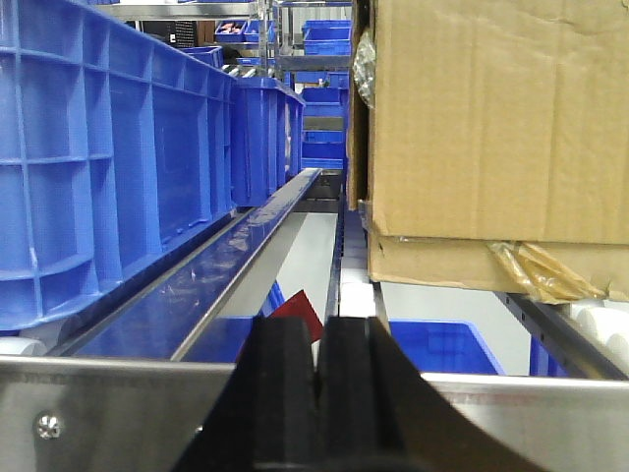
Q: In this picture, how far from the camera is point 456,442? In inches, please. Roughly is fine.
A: Approximately 3 inches.
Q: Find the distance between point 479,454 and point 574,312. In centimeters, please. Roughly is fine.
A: Approximately 29 centimeters.
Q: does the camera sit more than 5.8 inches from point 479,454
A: Nope.
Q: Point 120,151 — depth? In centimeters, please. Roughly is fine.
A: Approximately 32 centimeters.
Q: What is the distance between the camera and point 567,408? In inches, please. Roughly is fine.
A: Approximately 7 inches.
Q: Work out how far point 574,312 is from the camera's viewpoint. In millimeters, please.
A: Approximately 314 millimeters.
